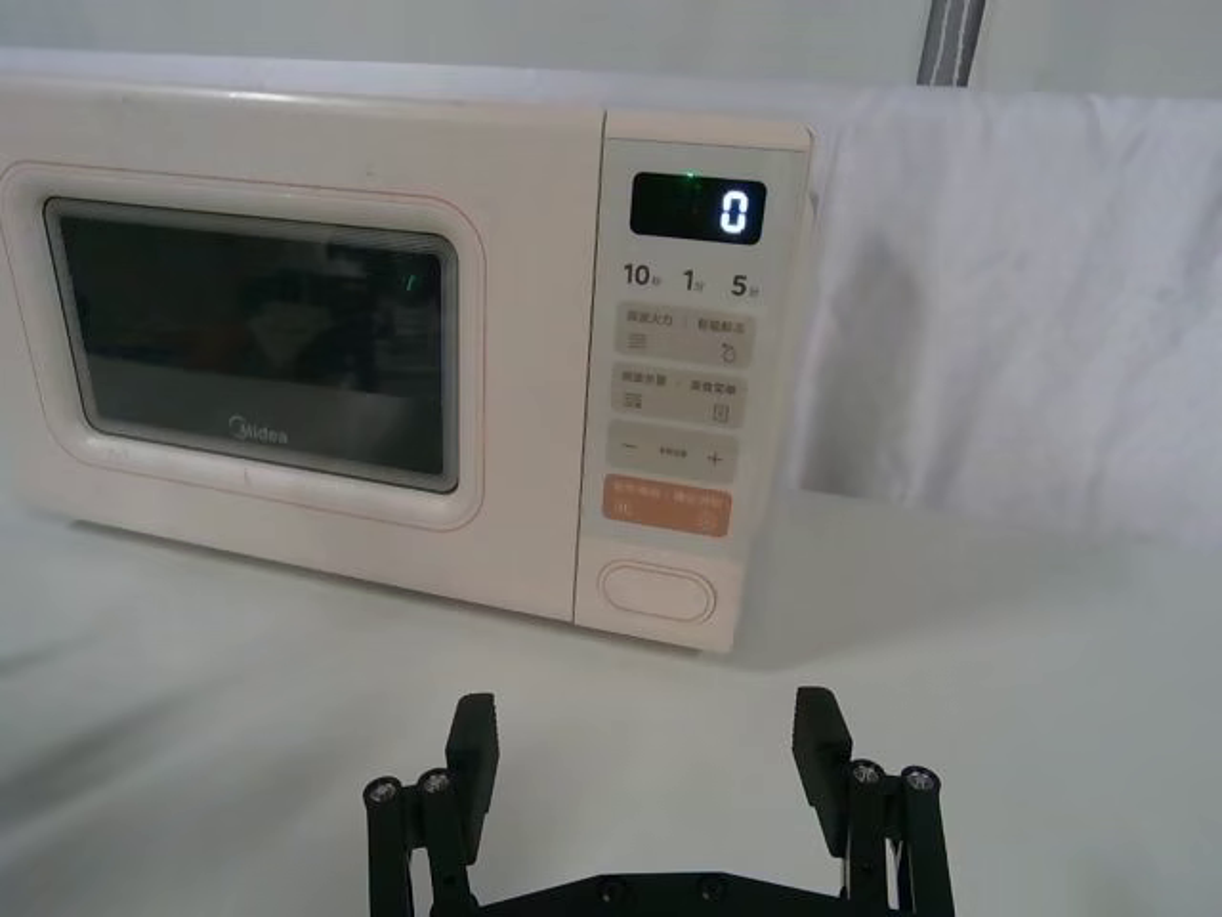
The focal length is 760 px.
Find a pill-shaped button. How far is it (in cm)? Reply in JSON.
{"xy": [659, 595], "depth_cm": 36.4}
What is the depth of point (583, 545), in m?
0.364
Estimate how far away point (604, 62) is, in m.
0.761
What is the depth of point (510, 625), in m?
0.401
